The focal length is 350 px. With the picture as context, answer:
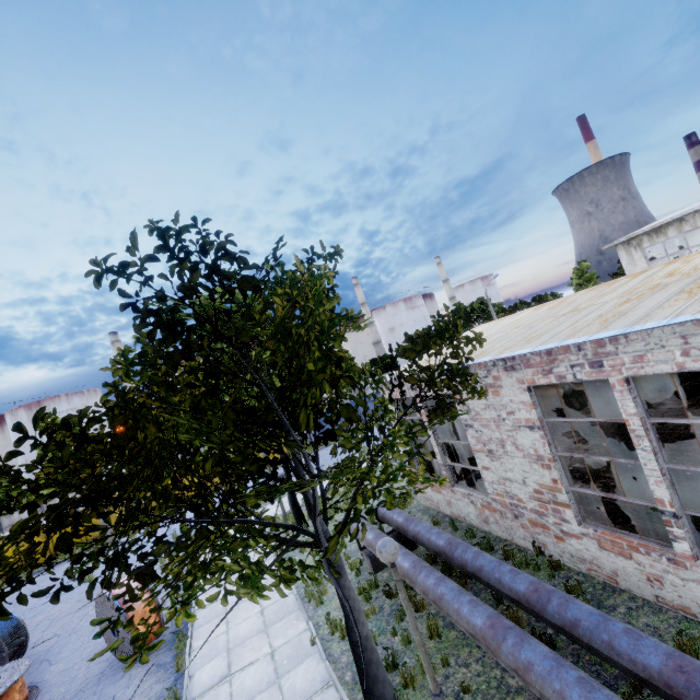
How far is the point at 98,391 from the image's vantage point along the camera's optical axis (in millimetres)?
62812

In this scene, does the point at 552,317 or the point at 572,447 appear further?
the point at 572,447

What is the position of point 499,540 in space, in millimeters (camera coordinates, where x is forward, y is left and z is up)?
(9734, -4152, -5308)

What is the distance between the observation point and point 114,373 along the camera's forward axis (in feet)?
9.22

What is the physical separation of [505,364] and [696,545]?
13.7 feet

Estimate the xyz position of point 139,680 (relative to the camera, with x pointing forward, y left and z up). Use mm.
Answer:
(9062, 5452, -8567)

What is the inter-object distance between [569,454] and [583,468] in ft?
19.5

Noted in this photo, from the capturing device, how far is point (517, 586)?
624 centimetres

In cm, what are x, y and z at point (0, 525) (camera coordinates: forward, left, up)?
(2912, 2908, -1461)

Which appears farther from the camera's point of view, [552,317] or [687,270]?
[552,317]

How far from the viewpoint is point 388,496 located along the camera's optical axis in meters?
4.08

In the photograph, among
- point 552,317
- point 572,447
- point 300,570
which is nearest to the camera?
point 552,317

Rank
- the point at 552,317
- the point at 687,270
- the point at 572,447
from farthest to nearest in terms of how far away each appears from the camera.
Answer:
the point at 572,447, the point at 552,317, the point at 687,270

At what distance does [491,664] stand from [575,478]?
7101 mm

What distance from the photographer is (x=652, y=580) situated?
6.34 meters

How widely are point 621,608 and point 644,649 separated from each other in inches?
104

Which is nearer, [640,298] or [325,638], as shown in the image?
[640,298]

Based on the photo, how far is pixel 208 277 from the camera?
3170 millimetres

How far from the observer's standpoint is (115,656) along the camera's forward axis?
10.4 metres

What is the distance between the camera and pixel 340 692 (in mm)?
6645

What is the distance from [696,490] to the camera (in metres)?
6.19

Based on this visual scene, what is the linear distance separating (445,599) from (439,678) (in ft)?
4.43

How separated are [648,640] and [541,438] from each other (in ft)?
11.8
